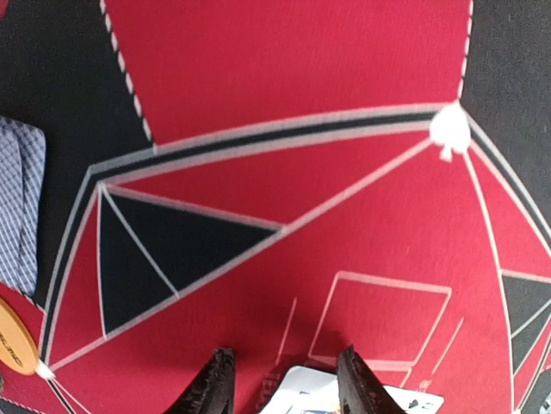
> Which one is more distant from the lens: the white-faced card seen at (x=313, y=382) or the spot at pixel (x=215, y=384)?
the white-faced card seen at (x=313, y=382)
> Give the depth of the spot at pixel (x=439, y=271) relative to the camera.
0.087 metres
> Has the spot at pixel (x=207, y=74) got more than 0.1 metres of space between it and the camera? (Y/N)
N
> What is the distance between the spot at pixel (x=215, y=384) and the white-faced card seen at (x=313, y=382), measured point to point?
0.042 metres
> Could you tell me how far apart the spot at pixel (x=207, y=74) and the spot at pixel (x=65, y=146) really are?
0.051 metres
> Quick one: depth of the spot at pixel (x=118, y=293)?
0.085 metres
